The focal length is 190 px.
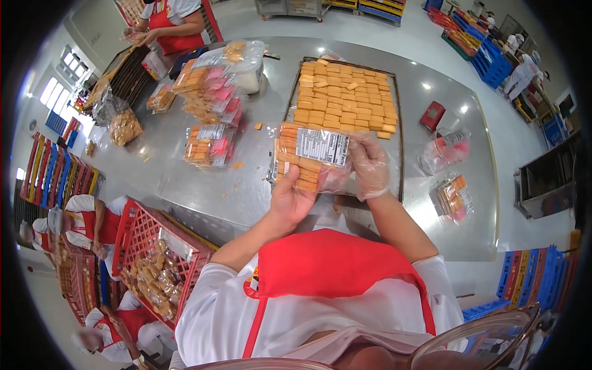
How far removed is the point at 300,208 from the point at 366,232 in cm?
20.4

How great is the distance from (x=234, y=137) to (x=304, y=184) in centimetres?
29.2

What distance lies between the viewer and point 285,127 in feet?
0.943

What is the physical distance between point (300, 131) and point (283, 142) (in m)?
0.034

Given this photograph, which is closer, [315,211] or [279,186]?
[279,186]

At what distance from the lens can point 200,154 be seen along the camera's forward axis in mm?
437

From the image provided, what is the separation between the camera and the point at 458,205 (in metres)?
0.384

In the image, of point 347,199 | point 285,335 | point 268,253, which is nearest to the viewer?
point 285,335

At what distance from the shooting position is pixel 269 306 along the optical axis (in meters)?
0.188

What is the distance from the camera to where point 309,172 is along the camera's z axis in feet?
1.004

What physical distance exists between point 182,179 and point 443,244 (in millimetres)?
808

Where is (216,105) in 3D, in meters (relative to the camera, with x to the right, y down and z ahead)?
(-0.196, -0.192, 0.385)

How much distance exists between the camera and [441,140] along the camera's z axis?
0.407 meters

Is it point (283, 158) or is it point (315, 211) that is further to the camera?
point (315, 211)

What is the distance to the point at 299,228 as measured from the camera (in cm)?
46.5

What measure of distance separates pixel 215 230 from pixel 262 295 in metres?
1.277

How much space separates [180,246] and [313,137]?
105.2cm

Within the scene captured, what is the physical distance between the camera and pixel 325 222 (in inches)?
17.64

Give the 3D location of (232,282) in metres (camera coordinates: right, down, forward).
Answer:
(-0.095, 0.134, 0.229)

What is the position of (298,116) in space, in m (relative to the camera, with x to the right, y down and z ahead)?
(-0.003, -0.176, 0.456)

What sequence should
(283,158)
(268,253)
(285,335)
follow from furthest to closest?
(283,158) > (268,253) > (285,335)

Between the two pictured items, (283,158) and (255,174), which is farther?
(255,174)

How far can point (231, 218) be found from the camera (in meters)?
0.460
